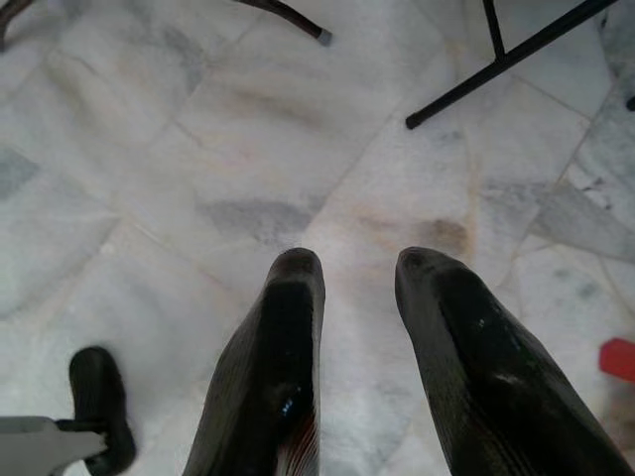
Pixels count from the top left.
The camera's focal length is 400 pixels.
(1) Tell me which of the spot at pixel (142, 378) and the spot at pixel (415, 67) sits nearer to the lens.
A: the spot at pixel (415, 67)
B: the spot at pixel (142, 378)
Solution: B
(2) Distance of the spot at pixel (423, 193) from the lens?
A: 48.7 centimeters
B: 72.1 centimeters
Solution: B
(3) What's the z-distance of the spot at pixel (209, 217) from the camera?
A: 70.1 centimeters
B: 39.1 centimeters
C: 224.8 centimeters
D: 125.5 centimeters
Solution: A
